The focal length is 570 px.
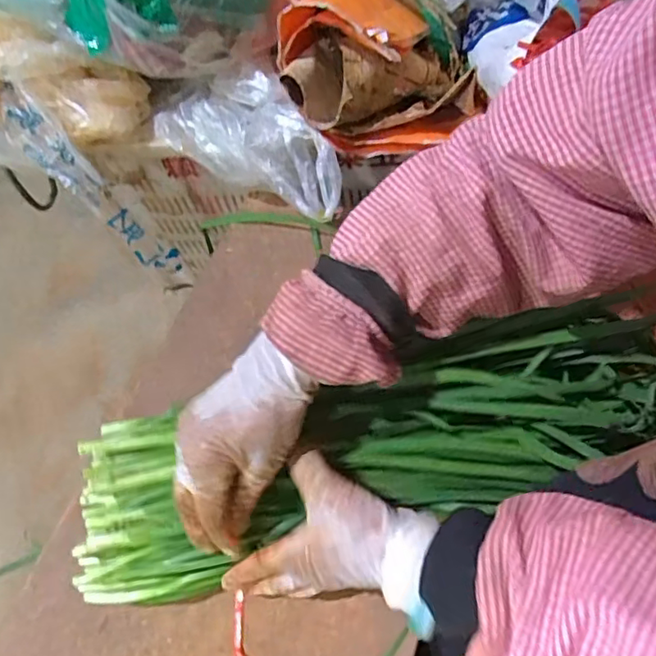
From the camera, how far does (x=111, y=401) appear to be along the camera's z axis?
2.741 ft

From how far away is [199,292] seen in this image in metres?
0.575

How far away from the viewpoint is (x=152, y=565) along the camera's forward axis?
1.301 feet

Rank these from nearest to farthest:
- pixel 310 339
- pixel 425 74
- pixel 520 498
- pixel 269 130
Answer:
pixel 520 498 → pixel 310 339 → pixel 425 74 → pixel 269 130

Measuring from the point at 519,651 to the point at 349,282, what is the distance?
211 mm

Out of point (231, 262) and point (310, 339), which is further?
point (231, 262)

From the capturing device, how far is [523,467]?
40.9cm

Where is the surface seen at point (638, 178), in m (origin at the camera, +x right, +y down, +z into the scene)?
(0.156, -0.075, 0.278)

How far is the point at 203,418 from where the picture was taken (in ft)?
1.147

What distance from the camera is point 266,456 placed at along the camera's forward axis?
1.149 feet

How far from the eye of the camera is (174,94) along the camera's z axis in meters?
0.652

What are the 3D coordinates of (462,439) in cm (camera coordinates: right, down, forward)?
(9.9, 8.3, 41.7)

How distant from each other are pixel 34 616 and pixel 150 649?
0.097 metres

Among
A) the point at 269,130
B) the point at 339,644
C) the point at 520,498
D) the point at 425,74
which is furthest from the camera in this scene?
the point at 269,130

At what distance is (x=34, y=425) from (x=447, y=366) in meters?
0.667

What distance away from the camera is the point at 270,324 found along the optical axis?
0.354 meters

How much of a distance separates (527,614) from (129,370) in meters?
0.741

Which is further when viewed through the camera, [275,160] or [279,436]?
[275,160]

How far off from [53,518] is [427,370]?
59.9 cm

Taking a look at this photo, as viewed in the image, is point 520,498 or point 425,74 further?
point 425,74

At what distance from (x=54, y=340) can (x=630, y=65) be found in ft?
2.915

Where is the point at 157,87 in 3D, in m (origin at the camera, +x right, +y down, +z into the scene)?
(-0.189, -0.267, 0.636)

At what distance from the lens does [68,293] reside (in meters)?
0.963
